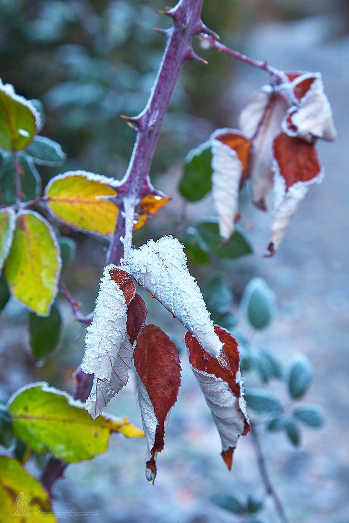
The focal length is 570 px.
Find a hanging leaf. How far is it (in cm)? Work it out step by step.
Location: (156, 387)
Opposite edges: (153, 481), (156, 327)
Apparent size = √((156 − 153)² + (481 − 327)²) = 154 px
True size ≈ 5.0 cm
Distance from the camera = focal length × true size ÷ apparent size = 570 × 5.0 ÷ 154 = 18.5 cm
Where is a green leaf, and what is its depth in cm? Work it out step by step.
Location: (61, 423)
Opposite edges: (7, 407), (140, 436)
Apparent size = √((140 − 7)² + (436 − 407)²) = 136 px
True size ≈ 5.6 cm
Distance from the camera = focal length × true size ÷ apparent size = 570 × 5.6 ÷ 136 = 23.5 cm
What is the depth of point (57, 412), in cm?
23.8
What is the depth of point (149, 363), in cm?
18.4
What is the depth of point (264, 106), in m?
0.254
